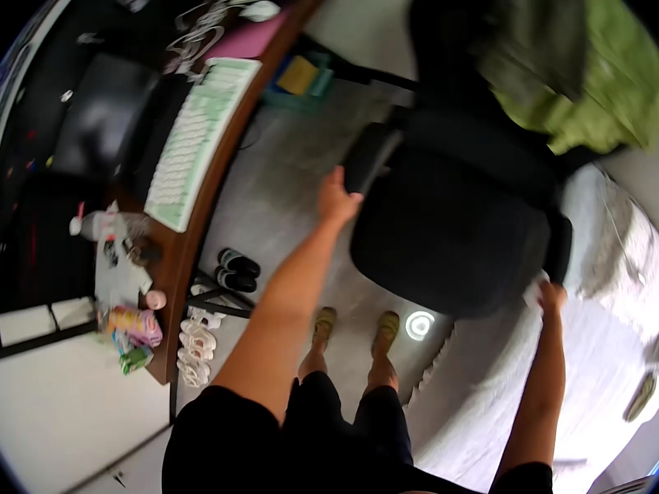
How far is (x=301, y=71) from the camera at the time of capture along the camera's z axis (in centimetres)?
96.2

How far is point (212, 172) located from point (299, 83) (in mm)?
788

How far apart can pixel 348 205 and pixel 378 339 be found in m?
0.78

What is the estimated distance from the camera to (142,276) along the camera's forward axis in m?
0.53

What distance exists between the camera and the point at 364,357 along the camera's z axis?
1.26 meters

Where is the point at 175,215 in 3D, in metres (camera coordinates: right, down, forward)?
(-0.328, -0.071, 0.464)

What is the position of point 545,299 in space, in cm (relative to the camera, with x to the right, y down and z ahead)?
(44.9, 10.4, 37.2)

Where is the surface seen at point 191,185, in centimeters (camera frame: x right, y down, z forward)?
(-28.7, -13.1, 46.0)

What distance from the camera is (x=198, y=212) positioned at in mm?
486

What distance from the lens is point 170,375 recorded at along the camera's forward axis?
554mm

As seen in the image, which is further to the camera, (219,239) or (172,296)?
(219,239)

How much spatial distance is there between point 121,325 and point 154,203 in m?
0.41

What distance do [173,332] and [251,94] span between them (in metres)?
0.60

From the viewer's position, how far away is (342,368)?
4.188 ft

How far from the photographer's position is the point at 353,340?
1287 millimetres

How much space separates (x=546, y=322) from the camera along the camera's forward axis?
34.8 centimetres

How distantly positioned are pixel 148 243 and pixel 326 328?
2.776 ft

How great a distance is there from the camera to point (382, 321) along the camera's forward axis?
107.3 centimetres

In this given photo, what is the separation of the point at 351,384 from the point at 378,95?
1.67 meters
